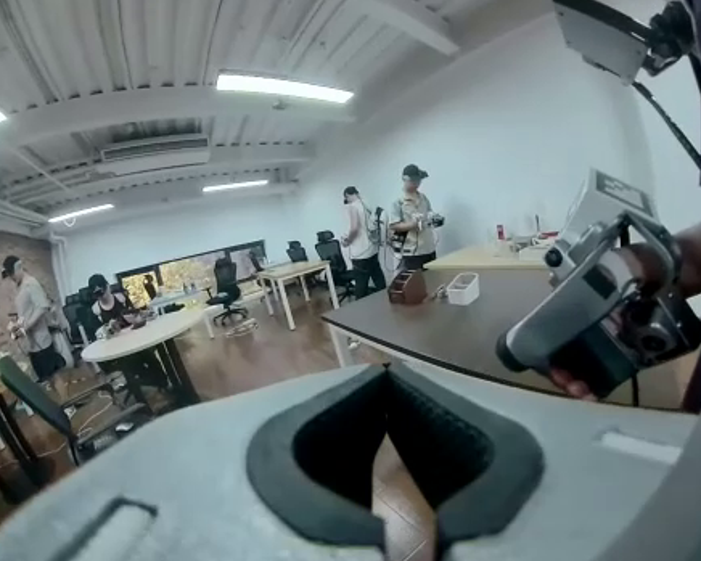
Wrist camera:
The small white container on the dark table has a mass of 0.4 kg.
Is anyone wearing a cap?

Yes, a standing person is.

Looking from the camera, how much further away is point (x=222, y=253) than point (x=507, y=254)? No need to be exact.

3.9m

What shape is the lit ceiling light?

It is a long, thin rectangle.

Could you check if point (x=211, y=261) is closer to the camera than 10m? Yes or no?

yes

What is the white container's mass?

The white container's mass is 0.4 kg.

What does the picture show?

A fisheye view over a gripper's dark jaws shows a bright office-like room with tables, chairs, several people, and another handheld device at the right.

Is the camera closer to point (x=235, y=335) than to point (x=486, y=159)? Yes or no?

no

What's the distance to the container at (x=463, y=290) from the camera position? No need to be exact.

0.8m

